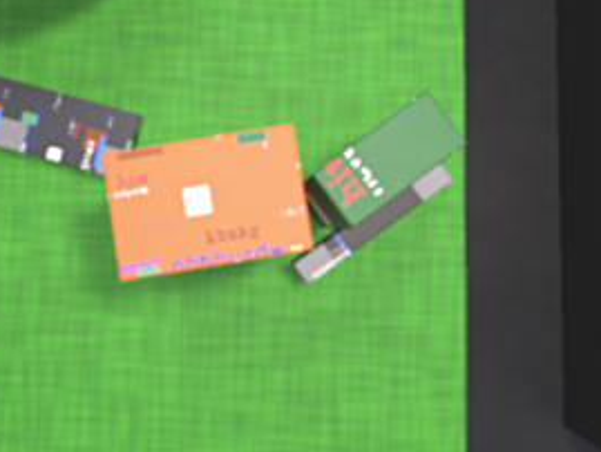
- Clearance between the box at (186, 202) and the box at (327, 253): 1.1 cm
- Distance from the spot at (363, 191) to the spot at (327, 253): 10.4 cm
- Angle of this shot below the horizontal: 85 degrees
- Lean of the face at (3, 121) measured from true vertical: 90 degrees
